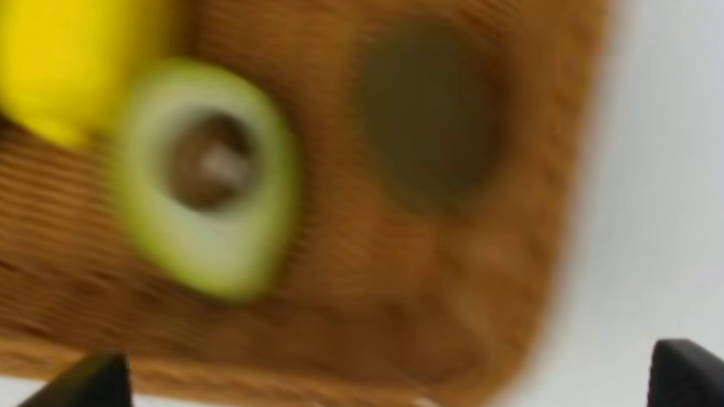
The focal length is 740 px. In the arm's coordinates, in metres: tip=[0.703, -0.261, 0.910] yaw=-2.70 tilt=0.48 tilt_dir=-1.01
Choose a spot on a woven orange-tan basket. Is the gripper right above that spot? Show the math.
Woven orange-tan basket: at (402, 314)
Spot straight below the gripper: (399, 314)
Error right in the picture ≈ 0.001 m
Error up in the picture ≈ 0.000 m
Picture right, in the arm's axes = (cos(yaw), sin(yaw)) = (cos(-2.70), sin(-2.70)) = (-0.904, -0.427)
Picture up, in the arm's axes = (-sin(yaw), cos(yaw)) = (0.427, -0.904)
Move = error right * picture right + error up * picture up = 0.001 * (-0.904, -0.427) + 0.000 * (0.427, -0.904) = (-0.001, 0.000) m
Target = tip + move = (0.703, -0.261) + (-0.001, 0.000) = (0.702, -0.261) m
Length of the move = sqrt((-0.001)^2 + 0.000^2) = 0.001 m
Lined up (within 0.02 m)? 0.001 < 0.02, so yes
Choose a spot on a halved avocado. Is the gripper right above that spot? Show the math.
Halved avocado: at (206, 164)
Spot straight below the gripper: (399, 314)
Error right in the picture ≈ -0.069 m
Error up in the picture ≈ 0.055 m
Picture right, in the arm's axes = (cos(yaw), sin(yaw)) = (cos(-2.70), sin(-2.70)) = (-0.904, -0.427)
Picture up, in the arm's axes = (-sin(yaw), cos(yaw)) = (0.427, -0.904)
Move = error right * picture right + error up * picture up = -0.069 * (-0.904, -0.427) + 0.055 * (0.427, -0.904) = (0.086, -0.020) m
Target = tip + move = (0.703, -0.261) + (0.086, -0.020) = (0.789, -0.281) m
Length of the move = sqrt(0.086^2 + (-0.020)^2) = 0.088 m
Lined up (within 0.02 m)? 0.088 >= 0.02, so no
